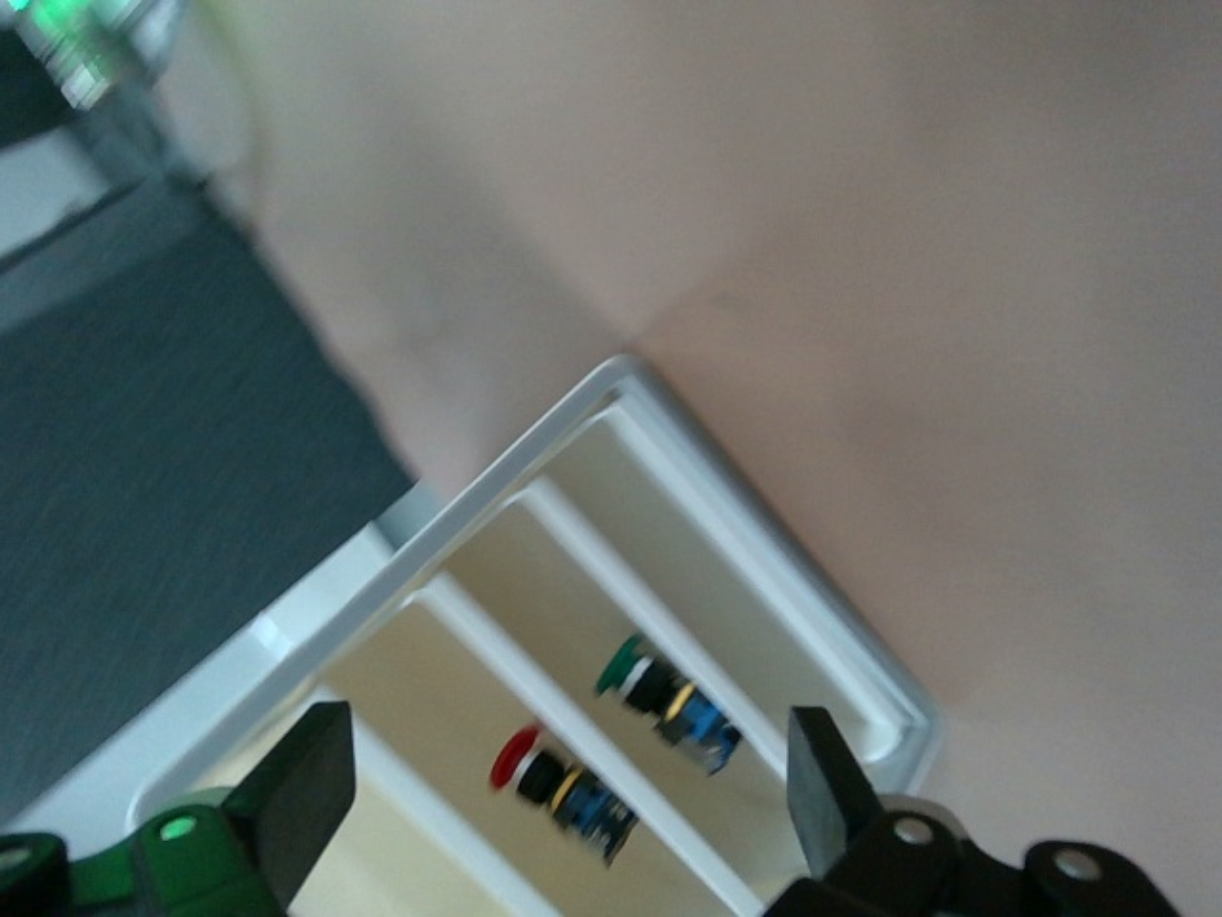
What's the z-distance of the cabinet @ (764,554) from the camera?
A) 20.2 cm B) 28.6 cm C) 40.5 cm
C
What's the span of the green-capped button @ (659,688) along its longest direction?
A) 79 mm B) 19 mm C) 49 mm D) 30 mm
A
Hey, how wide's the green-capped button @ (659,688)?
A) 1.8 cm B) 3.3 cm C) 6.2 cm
B
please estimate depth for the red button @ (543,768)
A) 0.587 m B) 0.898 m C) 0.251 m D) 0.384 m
D
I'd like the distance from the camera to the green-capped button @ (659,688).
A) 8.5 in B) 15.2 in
B
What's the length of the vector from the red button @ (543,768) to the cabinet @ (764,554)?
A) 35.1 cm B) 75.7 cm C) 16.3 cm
C
